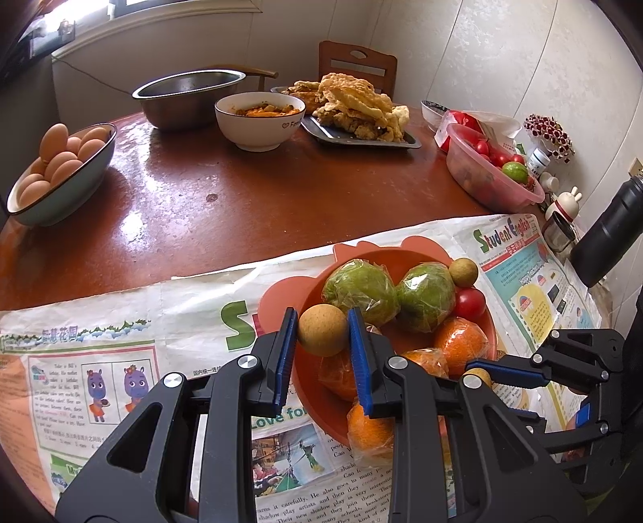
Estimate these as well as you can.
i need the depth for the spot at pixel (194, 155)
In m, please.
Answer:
0.261 m
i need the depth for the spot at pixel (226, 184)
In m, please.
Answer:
0.237 m
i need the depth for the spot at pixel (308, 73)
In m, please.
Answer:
0.971 m
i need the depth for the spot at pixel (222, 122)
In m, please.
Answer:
0.237 m
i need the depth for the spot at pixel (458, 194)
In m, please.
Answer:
0.325 m
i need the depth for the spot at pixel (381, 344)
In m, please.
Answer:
0.094 m
